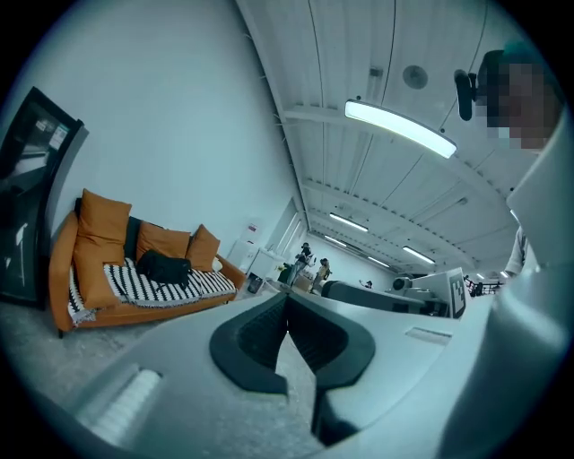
Compute the depth of pixel <345, 207> in camera coordinates. Answer in a sentence.
=> In camera coordinates, pixel <345, 207> has a depth of 12.0 ft.
Depth of pixel <197, 287> from the viewer? Answer in a sentence.
=> From the look of it, pixel <197, 287> is 3.4 ft from the camera.
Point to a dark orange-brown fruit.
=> I can't see the dark orange-brown fruit here.
